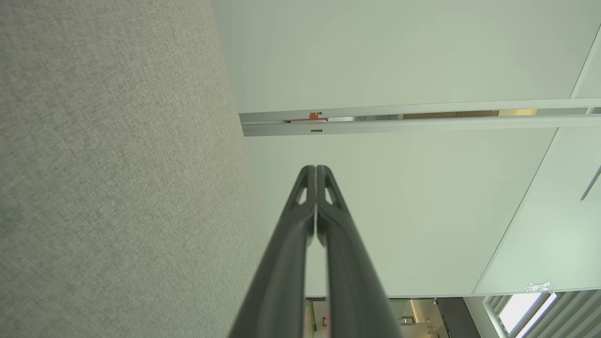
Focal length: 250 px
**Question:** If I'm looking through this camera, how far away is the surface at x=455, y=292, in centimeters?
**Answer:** The surface at x=455, y=292 sits about 116.4 cm away.

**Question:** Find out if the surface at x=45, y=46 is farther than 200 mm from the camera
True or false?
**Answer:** false

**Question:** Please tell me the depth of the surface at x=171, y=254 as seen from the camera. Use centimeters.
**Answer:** 22.6 cm from the camera.

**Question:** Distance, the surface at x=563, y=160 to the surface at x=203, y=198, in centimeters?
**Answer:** 108.6 cm or so.

